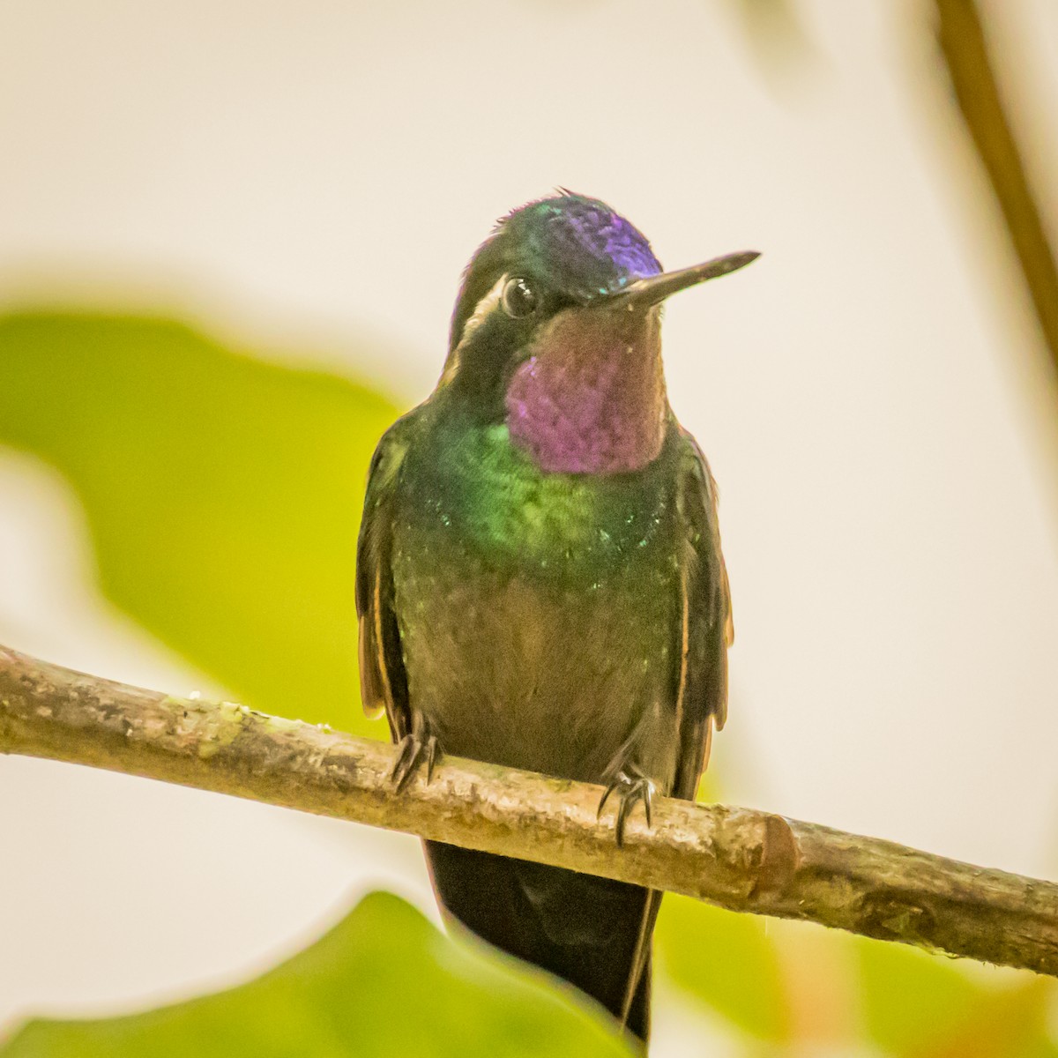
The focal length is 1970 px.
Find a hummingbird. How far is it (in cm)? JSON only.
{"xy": [552, 577], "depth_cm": 19.3}
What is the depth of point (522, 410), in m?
0.19
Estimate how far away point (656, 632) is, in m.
0.20
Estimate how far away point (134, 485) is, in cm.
18.2
